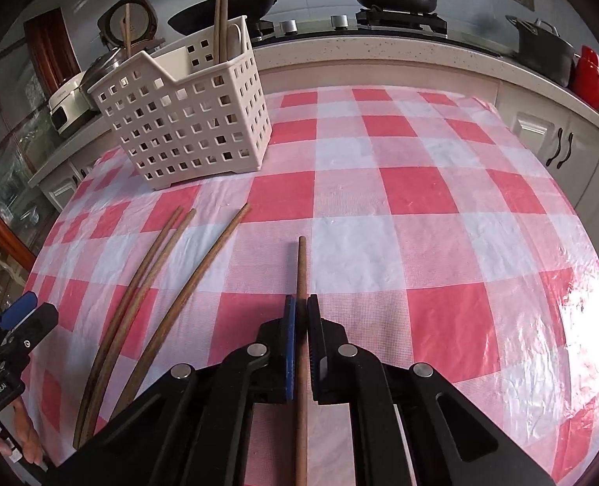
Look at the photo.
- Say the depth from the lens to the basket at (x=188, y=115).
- 0.169 meters.
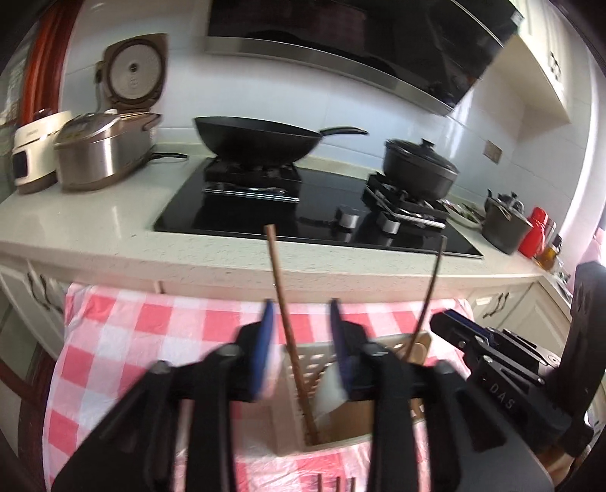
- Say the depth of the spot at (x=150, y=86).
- 0.483 meters.
